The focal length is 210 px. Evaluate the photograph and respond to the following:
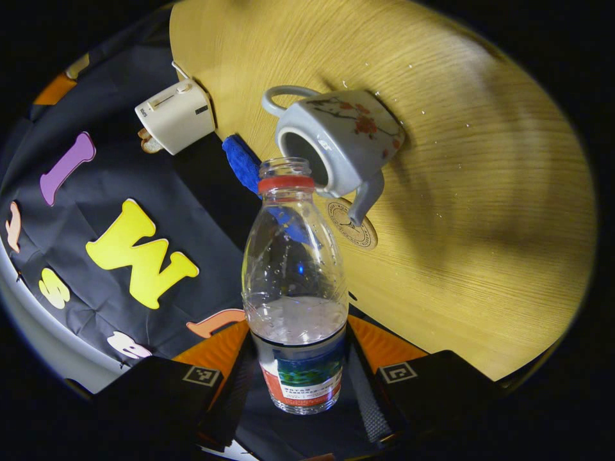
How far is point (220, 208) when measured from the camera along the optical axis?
22.59 inches

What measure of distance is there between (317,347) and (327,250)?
0.06 meters

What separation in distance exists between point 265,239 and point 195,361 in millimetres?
81

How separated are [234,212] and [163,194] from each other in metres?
0.24

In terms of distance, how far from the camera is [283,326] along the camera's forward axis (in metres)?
0.09

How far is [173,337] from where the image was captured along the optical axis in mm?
615

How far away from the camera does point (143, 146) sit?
1.353ft

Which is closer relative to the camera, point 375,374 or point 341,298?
point 375,374

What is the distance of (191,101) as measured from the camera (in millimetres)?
288

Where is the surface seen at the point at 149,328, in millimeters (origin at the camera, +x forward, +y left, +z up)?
(559, 658, -467)

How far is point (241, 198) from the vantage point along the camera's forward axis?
1.958 ft

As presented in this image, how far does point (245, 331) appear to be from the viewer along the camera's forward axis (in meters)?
0.10

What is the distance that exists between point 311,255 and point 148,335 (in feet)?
3.19

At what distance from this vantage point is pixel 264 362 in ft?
0.30

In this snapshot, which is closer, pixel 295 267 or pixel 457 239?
pixel 295 267

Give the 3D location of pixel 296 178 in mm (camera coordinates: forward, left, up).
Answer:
(96, 5, 29)

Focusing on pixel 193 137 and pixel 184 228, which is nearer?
pixel 193 137

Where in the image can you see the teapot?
(339, 146)
